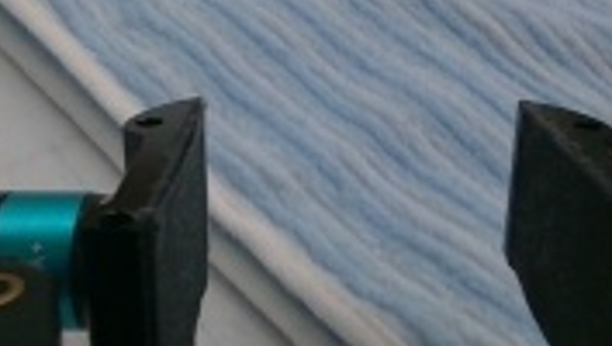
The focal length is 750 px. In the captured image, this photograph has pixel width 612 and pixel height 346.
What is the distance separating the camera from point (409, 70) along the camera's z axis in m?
0.217

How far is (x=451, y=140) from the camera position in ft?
0.665

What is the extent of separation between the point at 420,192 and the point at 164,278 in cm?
11.9

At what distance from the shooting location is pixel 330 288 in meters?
0.163

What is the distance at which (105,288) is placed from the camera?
7.3 cm

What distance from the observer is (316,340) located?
155 mm

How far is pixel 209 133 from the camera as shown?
0.602 feet

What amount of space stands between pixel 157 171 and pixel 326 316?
0.084m

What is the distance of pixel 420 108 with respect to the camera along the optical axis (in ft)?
0.683

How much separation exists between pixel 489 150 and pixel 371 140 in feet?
0.109

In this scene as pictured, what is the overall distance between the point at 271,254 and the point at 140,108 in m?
0.050

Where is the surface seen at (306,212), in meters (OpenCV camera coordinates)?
(0.000, 0.009, 0.175)

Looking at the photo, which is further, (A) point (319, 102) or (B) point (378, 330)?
(A) point (319, 102)

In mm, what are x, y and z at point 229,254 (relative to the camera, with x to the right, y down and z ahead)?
(-17, 17, 163)

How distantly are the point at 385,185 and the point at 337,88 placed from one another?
1.32 inches

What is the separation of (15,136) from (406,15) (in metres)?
0.124

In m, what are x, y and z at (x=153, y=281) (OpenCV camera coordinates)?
(-0.015, 0.011, 0.074)

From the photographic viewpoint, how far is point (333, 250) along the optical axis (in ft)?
0.560

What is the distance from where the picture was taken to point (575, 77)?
233 mm
